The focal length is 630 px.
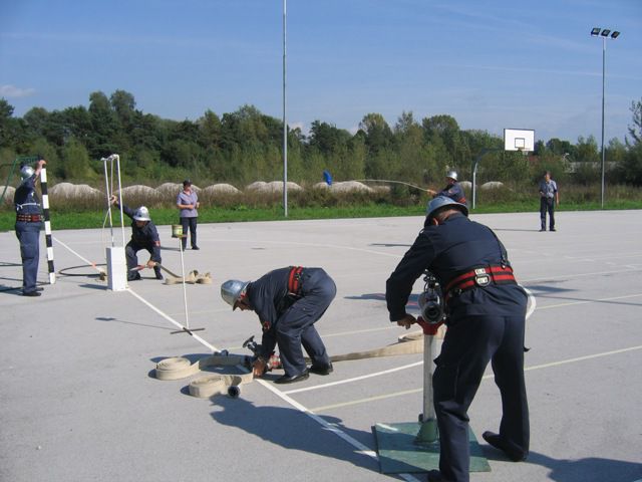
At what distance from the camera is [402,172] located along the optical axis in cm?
5341

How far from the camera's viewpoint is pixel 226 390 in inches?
243

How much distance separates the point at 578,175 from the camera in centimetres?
5838

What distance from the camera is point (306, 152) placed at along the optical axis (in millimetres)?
60375

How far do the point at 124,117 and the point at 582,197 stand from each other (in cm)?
5308

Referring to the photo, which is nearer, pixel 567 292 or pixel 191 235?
pixel 567 292

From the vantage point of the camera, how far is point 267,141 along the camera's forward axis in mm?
75625

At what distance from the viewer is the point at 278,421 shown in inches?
215

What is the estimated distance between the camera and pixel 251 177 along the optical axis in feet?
165

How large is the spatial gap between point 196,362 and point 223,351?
0.34 m

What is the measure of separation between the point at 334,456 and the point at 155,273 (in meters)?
9.18

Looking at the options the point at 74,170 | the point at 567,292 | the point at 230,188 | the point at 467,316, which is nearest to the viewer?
the point at 467,316

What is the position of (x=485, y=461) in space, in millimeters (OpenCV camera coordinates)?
(1199, 1609, 4570)

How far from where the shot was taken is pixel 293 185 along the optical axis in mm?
45719

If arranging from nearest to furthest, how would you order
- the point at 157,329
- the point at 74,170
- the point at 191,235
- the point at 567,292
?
the point at 157,329, the point at 567,292, the point at 191,235, the point at 74,170

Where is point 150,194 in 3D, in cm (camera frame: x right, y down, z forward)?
(-1086, -298, 3994)

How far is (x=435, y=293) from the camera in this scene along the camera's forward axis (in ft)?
14.6

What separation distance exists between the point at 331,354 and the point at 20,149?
59064 mm

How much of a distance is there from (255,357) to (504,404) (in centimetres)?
291

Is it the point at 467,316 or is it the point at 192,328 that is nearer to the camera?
the point at 467,316

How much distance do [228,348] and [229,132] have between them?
70339 millimetres

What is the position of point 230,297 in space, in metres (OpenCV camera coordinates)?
(-0.91, 0.57, 6.25)
